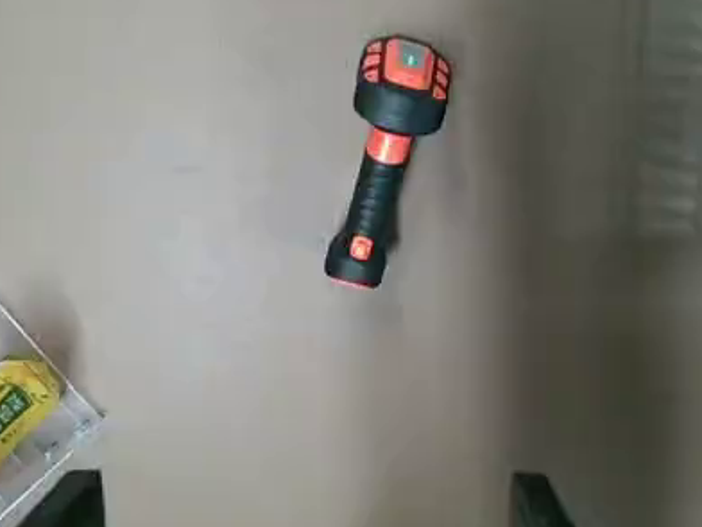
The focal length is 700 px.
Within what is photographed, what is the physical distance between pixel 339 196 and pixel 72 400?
31.8cm

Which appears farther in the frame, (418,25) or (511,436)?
(511,436)

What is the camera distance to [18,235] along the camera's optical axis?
0.612 m

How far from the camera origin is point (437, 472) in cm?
67.3

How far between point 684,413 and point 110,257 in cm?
55.1

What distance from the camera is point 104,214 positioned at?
1.990ft

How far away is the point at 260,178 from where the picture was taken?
59.8 cm

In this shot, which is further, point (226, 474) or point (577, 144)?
point (226, 474)

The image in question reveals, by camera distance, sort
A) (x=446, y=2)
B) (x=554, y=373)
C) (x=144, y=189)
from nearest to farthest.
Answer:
1. (x=446, y=2)
2. (x=144, y=189)
3. (x=554, y=373)

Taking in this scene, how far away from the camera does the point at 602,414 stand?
656mm

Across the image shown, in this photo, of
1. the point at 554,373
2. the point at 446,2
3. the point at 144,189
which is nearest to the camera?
the point at 446,2

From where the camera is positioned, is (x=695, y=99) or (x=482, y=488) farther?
(x=482, y=488)

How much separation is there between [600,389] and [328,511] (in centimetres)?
28.7

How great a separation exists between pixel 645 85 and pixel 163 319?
46.5 centimetres

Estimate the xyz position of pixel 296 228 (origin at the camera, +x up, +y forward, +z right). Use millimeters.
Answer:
(31, 610, -48)

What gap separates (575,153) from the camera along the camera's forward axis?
0.590 m

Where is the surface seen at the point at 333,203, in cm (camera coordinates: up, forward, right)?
(5.2, 60.4, -1.5)

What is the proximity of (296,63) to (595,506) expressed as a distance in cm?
50.6

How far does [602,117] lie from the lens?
1.911ft

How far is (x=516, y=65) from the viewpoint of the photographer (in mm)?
572

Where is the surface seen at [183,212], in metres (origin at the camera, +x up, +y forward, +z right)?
(0.045, 0.606, -0.146)

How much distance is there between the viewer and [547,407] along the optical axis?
2.146ft

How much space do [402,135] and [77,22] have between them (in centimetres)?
28.4
